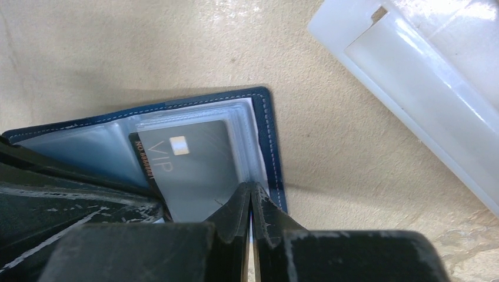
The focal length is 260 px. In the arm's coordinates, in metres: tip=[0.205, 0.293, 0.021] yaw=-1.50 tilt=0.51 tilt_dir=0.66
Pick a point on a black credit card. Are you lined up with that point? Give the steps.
Black credit card: pixel (182, 152)
Spot straight below the gripper: (257, 178)
Error right in the image ≈ -0.036 m
Error up in the image ≈ 0.023 m
Image right, in the arm's axes = (cos(yaw), sin(yaw)) = (cos(-1.50), sin(-1.50)) = (0.071, -0.997)
Image up, in the arm's axes = (-sin(yaw), cos(yaw)) = (0.997, 0.071)
Move = error right × image right + error up × image up = -0.036 × (0.071, -0.997) + 0.023 × (0.997, 0.071) = (0.020, 0.038) m
Target = tip + move = (0.205, 0.293) + (0.020, 0.038) = (0.225, 0.331) m
Distance to move = √(0.020² + 0.038²) = 0.043 m
Lined up (within 0.02 m)? 0.043 ≥ 0.02, so no
